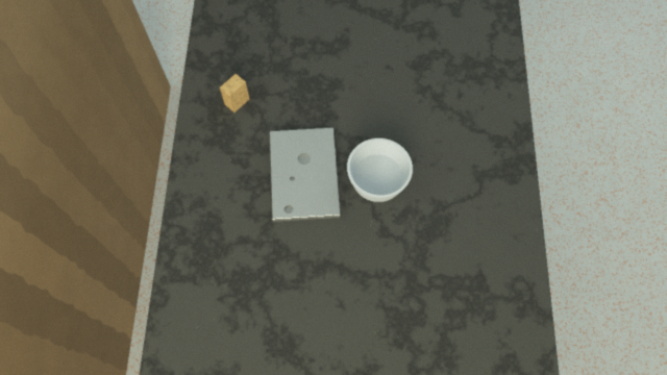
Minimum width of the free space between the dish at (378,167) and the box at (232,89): 0.190 metres
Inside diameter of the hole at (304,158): 0.019 metres
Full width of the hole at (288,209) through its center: 0.013 metres
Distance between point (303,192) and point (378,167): 0.117 metres
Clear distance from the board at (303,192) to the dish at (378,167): 0.019 metres
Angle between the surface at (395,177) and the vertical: 90 deg
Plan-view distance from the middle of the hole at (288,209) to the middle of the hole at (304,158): 0.082 metres
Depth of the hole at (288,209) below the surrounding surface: 0.008 metres
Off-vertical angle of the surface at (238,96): 1 deg
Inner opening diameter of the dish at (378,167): 0.085 metres
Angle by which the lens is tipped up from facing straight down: 23 deg
